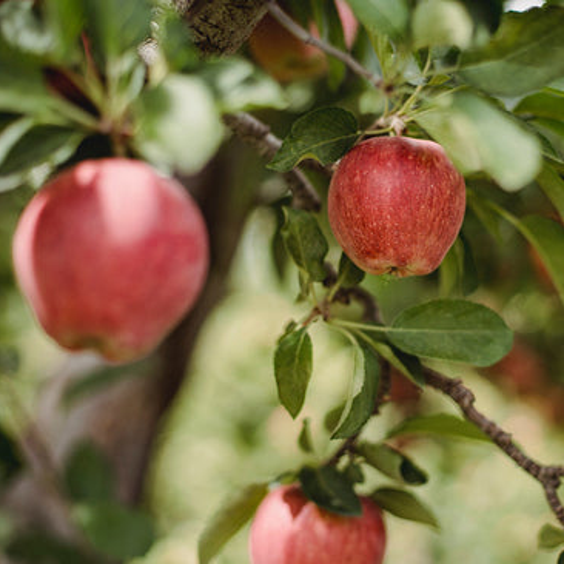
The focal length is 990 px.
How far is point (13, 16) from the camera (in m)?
0.342
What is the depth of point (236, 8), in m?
0.402
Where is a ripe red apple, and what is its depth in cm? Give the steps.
Pixel: (111, 256)
Endpoints: (97, 350), (125, 159)
Span in the image = √((125 − 97)² + (350 − 159)²) = 193 px
Real span ≈ 7.4 cm
Distance = focal length × real span ÷ span in the image = 990 × 7.4 ÷ 193 = 38.0 cm
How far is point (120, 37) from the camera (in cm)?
33.3
